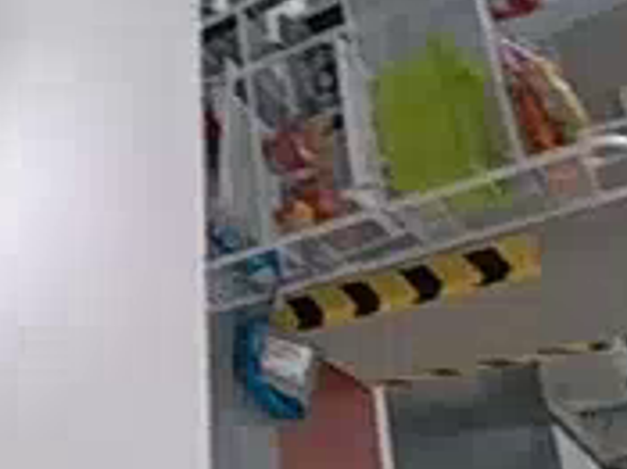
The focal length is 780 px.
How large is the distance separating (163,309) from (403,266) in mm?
1842

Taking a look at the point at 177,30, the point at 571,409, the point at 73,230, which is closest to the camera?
the point at 73,230

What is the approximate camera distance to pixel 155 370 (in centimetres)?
51.7

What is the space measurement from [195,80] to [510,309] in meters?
1.986

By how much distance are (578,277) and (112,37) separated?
1.996 m

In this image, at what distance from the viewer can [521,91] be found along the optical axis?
1.665 metres

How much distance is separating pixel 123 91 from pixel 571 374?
673.1cm

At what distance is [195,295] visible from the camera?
1.945 ft

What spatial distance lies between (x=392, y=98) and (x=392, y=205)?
0.301 m

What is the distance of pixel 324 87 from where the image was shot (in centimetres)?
273.7

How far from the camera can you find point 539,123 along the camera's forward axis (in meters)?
1.614

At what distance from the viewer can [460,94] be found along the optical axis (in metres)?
1.774

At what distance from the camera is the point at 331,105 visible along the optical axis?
2.729 metres

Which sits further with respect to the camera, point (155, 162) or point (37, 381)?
point (155, 162)

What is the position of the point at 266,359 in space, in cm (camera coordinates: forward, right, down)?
(223.9, -14.1, 36.1)

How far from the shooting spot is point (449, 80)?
1750mm

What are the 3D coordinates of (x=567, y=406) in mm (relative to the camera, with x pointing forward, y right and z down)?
(6855, 2037, 1432)

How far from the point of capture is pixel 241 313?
7.623 ft

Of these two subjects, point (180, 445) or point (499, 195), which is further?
point (499, 195)

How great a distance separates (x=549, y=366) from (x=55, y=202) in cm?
685.1

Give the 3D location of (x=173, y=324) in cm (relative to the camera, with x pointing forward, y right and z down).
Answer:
(55.4, -10.2, 6.5)

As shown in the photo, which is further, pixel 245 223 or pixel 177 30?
pixel 245 223

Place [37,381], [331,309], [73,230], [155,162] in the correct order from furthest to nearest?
[331,309]
[155,162]
[73,230]
[37,381]
